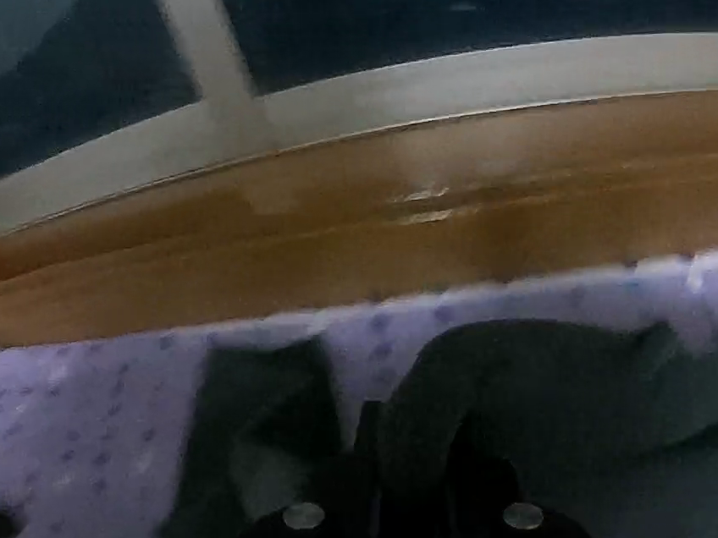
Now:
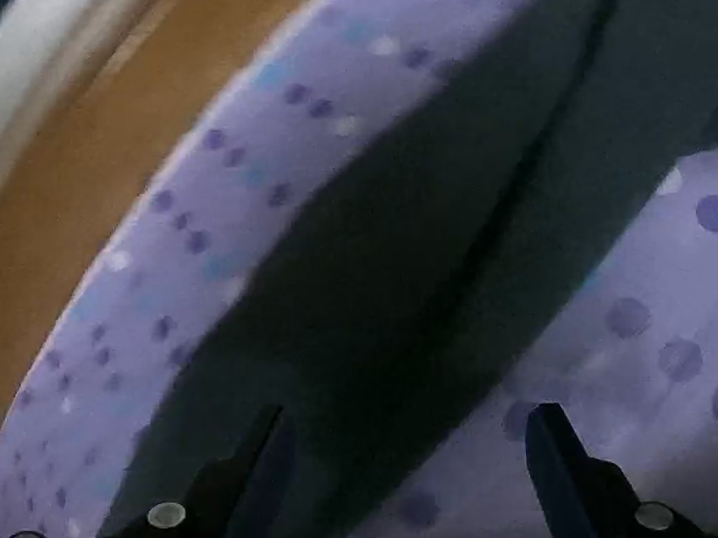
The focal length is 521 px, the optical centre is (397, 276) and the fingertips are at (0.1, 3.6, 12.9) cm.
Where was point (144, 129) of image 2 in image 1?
[401, 267]
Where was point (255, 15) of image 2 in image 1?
[532, 255]
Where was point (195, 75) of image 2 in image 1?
[461, 264]
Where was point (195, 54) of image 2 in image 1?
[476, 251]
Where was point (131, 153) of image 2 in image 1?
[374, 274]
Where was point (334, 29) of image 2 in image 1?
[569, 311]
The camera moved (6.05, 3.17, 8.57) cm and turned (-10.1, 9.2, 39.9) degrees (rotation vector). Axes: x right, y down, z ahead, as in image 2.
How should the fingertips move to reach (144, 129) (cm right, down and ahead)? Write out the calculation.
Match in image 1: (401, 267)
Lens distortion: too large to triangulate
Estimated depth ~ 23.4 cm
Right of the camera ~ -12.8 cm
Down from the camera ~ -7.4 cm
Offset = (right, down, depth) - fingertips = (-12.8, -7.4, 23.4) - (0.1, 3.6, 12.9) = (-12.9, -11.0, 10.5) cm
Between the fingers? no
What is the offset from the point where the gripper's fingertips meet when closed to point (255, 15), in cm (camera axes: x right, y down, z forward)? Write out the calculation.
Match in image 1: (532, 255)
Lens distortion: too large to triangulate
Estimated depth ~ 23.1 cm
Right of the camera ~ -7.1 cm
Down from the camera ~ -13.1 cm
Offset = (right, down, depth) - fingertips = (-7.1, -13.1, 23.1) - (0.1, 3.6, 12.9) = (-7.2, -16.7, 10.2) cm
Between the fingers? no
